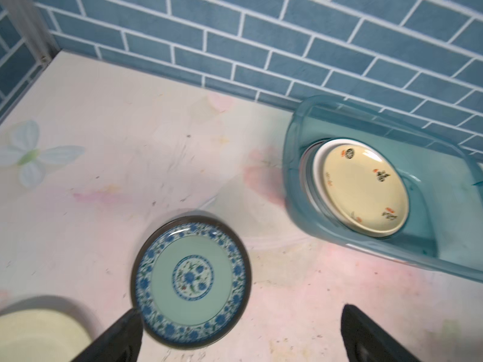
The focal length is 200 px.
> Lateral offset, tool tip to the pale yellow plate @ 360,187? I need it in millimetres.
Best guess: 208 millimetres right.
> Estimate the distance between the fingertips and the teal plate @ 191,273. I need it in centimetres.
The fingertips are 20.3 centimetres from the teal plate @ 191,273.
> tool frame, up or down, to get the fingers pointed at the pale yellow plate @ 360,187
In gripper coordinates, pointing straight at the pale yellow plate @ 360,187 requires the gripper to move down.
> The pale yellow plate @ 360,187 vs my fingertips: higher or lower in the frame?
The pale yellow plate @ 360,187 is higher in the frame.
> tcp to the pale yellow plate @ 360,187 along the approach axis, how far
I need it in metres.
Still 0.260 metres.
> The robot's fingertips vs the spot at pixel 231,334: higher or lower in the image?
In the image, the robot's fingertips appear higher than the spot at pixel 231,334.
